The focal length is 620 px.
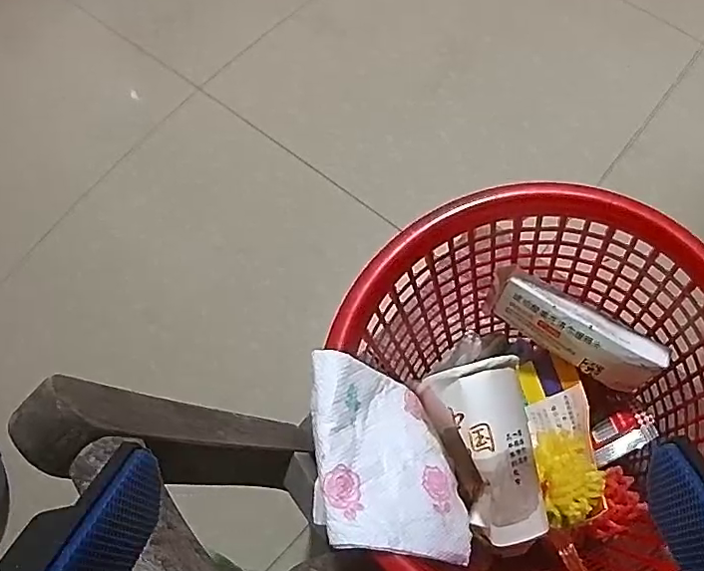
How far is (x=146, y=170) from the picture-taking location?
919 mm

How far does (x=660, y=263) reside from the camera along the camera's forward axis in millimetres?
306

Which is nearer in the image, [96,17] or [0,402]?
[0,402]

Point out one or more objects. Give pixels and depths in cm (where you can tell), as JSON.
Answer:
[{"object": "paper cup", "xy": [490, 442], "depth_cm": 26.2}, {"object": "white box", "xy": [578, 328], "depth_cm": 30.9}, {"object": "red mesh basket", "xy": [695, 253]}, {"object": "yellow pompom", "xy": [570, 483], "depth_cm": 27.2}, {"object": "floral napkin", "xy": [386, 463], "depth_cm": 25.2}]

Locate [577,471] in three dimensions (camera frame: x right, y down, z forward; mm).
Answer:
(109, 92, 275)

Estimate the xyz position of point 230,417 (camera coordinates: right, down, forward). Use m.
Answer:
(-0.068, 0.072, 0.330)

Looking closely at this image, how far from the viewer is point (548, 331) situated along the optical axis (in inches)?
12.62

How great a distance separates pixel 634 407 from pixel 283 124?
2.334ft

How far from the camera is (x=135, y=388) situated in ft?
2.535

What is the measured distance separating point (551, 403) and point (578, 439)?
0.092ft

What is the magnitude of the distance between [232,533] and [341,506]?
0.504 meters

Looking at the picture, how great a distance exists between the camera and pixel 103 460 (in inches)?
7.86

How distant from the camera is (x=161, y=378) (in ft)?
2.537

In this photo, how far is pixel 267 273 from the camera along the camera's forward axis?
0.808 metres

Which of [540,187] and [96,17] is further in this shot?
[96,17]

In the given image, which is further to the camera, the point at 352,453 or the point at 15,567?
the point at 352,453

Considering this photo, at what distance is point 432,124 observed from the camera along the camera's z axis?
0.865 metres

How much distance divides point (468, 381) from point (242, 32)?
0.921m
